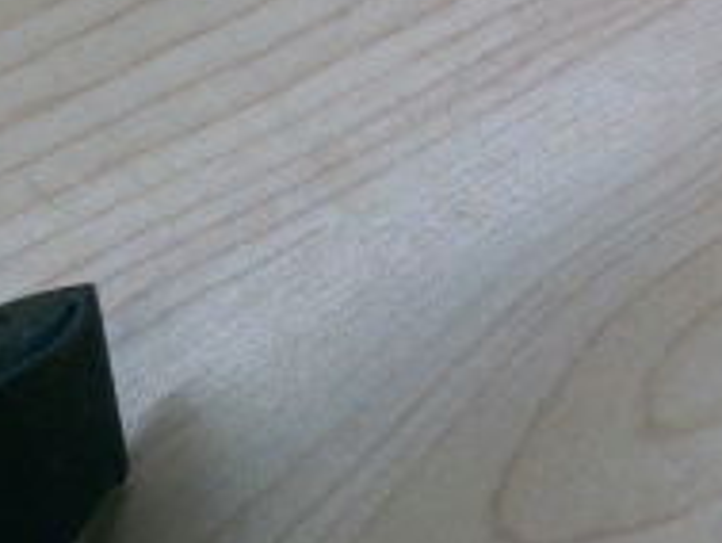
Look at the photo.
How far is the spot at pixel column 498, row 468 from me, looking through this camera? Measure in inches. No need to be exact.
Looks like 4 inches.

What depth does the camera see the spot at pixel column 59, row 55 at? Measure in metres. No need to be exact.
About 0.13 metres.

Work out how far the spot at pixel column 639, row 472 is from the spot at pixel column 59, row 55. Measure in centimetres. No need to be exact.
It's about 10 centimetres.

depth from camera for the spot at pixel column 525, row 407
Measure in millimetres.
Maybe 95 millimetres.

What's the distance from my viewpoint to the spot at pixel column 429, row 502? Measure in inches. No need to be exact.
About 4 inches.

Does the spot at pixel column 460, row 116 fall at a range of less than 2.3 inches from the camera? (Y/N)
N

